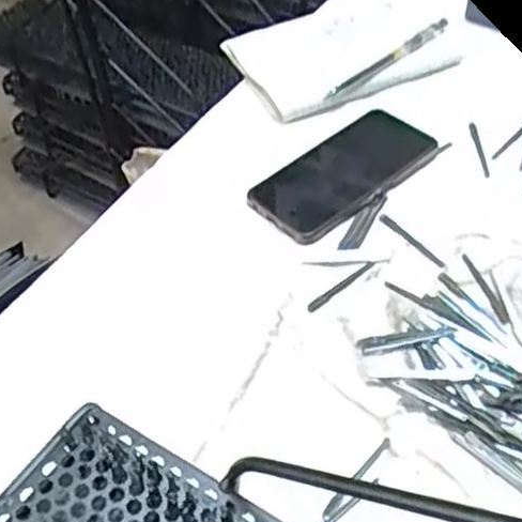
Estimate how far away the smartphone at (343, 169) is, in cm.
63.9
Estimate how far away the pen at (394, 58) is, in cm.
73.2
